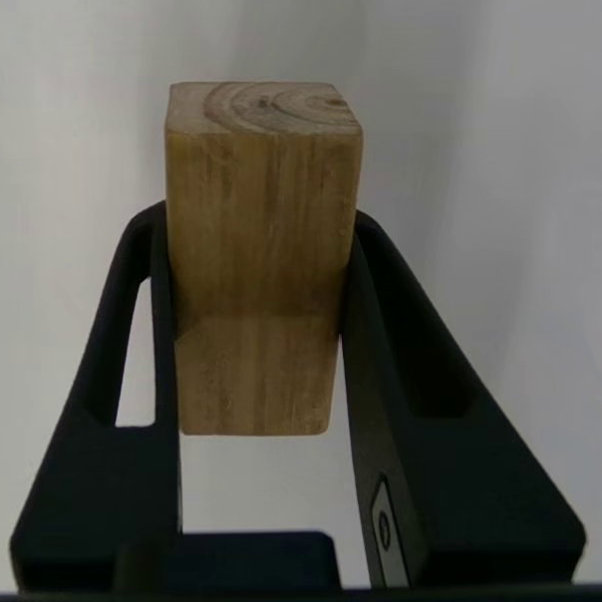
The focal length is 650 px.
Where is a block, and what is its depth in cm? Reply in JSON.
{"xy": [260, 182], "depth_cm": 10.1}
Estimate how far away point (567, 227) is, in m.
0.183
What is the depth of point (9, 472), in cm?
22.8
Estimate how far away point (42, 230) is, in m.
0.191
